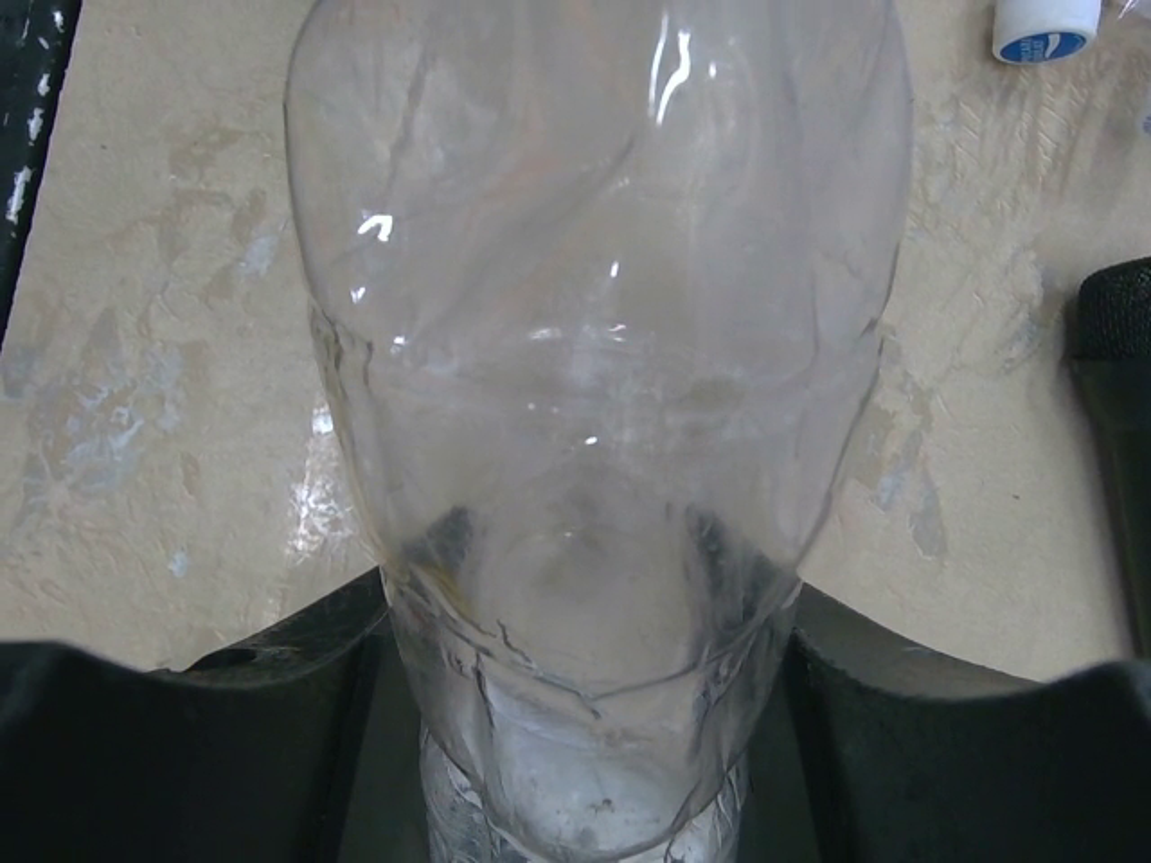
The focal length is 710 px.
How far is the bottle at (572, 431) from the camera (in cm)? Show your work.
True span: about 18.2 cm
Endpoints: (339, 431), (847, 431)
Span in pixels = 847 - 339 = 508 px
Depth = focal length * true span / span in pixels = 710 * 18.2 / 508 = 25.4 cm
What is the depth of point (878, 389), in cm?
25.8
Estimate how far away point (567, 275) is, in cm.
24.8
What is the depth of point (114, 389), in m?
0.236
